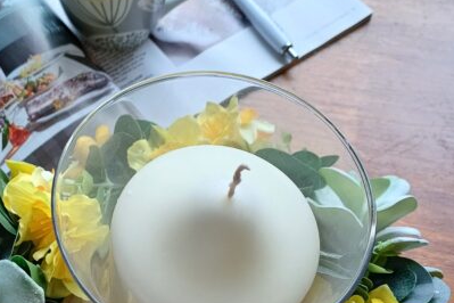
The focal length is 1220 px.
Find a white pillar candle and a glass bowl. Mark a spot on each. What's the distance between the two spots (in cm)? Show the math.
White pillar candle: pixel (213, 247), depth: about 57.4 cm
Glass bowl: pixel (105, 236), depth: about 63.4 cm
Offset across the image: about 5.2 cm
Depth offset = 63.4 - 57.4 = 6.0 cm
Straight-line distance = sqrt(offset across the image^2 + depth offset^2) = sqrt(5.2^2 + 6.0^2) = 7.9 cm
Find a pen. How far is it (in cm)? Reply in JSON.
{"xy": [246, 3], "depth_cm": 82.4}
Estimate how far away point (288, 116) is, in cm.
65.7
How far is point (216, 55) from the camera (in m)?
0.81
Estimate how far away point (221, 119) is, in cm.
67.0
